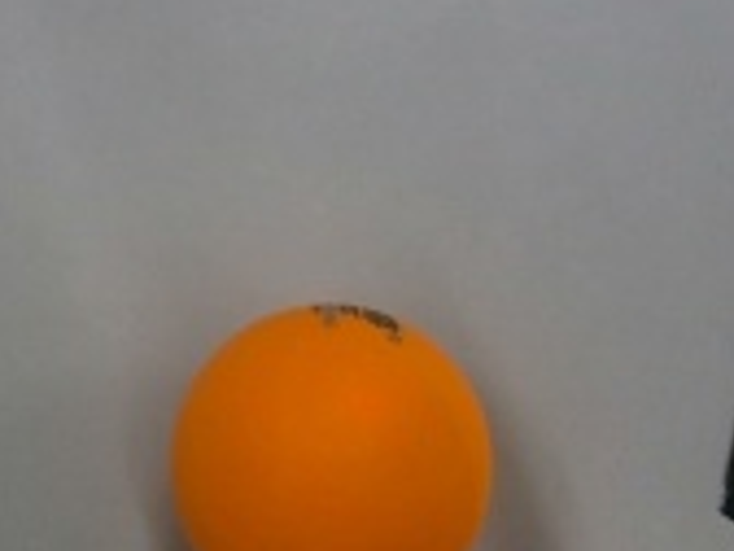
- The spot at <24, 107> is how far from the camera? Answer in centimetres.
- 15.6 cm
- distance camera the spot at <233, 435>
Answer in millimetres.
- 108 mm
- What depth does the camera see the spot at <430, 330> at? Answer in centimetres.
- 14.9 cm
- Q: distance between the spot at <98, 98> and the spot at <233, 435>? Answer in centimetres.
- 7.6 cm
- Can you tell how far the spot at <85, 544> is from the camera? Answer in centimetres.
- 13.0 cm
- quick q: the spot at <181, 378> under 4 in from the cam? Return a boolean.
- false
